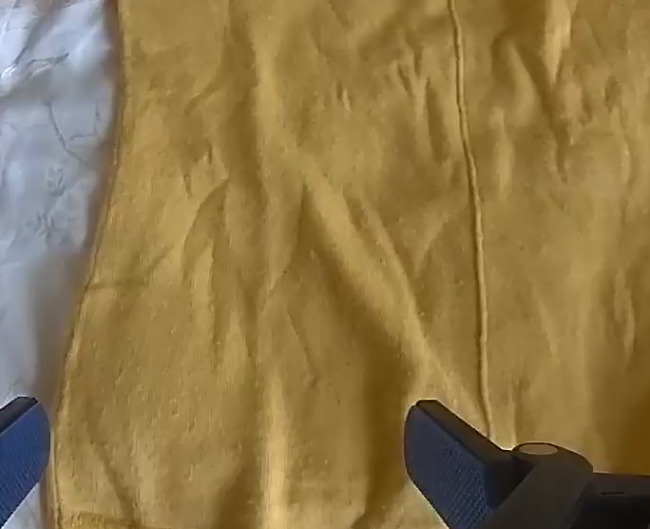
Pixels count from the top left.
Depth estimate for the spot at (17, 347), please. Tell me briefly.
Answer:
Maybe 313 millimetres.
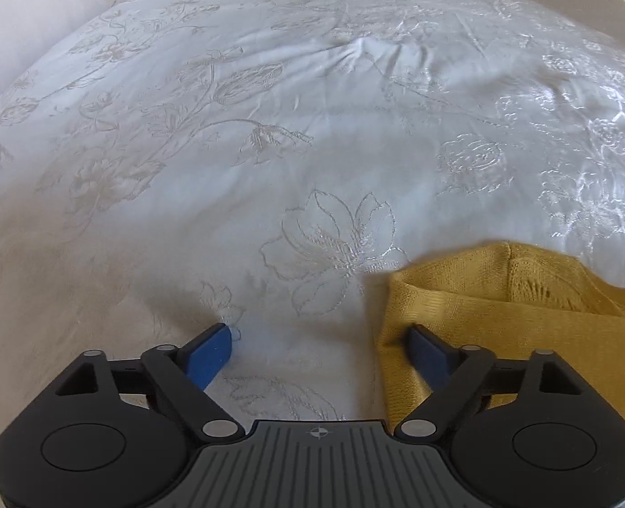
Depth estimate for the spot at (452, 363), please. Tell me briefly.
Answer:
Maybe 93 millimetres.
